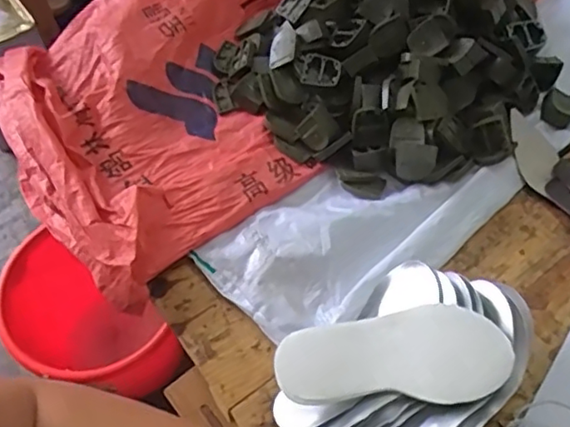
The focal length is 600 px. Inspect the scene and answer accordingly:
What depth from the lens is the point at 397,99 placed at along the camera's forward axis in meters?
0.835

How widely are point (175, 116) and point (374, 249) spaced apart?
370 millimetres

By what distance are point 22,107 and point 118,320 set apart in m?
0.696

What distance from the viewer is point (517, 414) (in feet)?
2.234

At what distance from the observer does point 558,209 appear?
831 mm

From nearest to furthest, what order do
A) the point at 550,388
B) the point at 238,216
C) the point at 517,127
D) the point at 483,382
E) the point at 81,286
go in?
the point at 483,382
the point at 550,388
the point at 238,216
the point at 517,127
the point at 81,286

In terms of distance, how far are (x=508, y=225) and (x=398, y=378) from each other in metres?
0.310

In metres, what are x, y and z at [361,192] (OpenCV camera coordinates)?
(0.106, -0.029, 0.840)

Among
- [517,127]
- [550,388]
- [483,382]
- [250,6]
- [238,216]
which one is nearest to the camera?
[483,382]

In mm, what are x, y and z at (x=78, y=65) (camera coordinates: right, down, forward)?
(-320, -230, 939)

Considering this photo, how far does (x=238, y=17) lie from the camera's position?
39.84 inches

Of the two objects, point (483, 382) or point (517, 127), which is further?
point (517, 127)

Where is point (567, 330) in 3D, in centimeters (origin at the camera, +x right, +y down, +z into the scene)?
(34.6, 14.3, 73.9)

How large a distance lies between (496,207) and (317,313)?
286 mm

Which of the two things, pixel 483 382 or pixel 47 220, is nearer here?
pixel 483 382

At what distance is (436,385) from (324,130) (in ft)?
1.257

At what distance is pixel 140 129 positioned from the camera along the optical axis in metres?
0.877

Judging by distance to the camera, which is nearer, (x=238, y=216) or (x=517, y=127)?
(x=238, y=216)

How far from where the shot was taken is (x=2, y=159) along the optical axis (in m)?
1.742

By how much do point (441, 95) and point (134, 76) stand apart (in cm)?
45.0

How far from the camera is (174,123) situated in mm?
909

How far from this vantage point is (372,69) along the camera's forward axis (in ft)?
2.846

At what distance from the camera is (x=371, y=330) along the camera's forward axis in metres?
0.656
